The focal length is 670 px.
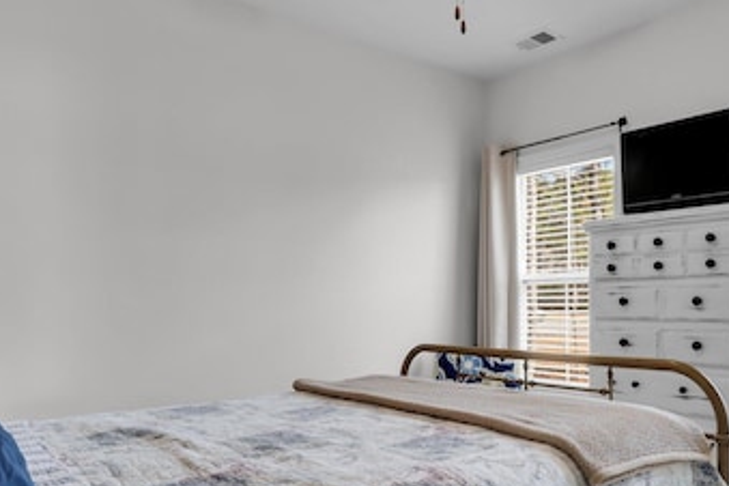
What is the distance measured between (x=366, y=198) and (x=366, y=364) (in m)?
1.02

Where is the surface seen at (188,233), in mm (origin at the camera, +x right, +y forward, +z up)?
(-861, 3611, 38)

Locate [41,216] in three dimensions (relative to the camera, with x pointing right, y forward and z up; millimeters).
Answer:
(-1381, 3256, 105)

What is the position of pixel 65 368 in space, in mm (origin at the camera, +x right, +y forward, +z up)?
(-1303, 3244, -574)

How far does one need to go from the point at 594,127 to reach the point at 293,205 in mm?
1867

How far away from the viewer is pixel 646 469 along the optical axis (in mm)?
1533

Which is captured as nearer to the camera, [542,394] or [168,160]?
[542,394]

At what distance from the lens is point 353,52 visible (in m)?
4.23

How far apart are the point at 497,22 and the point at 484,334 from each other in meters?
1.96

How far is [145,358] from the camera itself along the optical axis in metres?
3.43

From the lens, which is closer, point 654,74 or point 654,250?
point 654,250

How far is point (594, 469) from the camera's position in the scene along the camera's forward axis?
1409 millimetres

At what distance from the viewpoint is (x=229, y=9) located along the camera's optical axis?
3.81m

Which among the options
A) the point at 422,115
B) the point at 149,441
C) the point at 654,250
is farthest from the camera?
the point at 422,115

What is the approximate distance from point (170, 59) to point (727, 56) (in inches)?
112

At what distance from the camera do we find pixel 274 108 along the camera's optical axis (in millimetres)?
3932

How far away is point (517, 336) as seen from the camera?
4414mm

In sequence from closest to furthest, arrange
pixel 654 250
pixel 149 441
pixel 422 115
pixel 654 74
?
pixel 149 441 < pixel 654 250 < pixel 654 74 < pixel 422 115

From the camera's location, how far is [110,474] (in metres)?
1.48

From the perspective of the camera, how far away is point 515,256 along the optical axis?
4487 mm

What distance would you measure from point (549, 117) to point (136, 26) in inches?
95.6

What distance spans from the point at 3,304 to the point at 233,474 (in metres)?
2.11

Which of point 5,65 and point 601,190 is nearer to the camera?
point 5,65
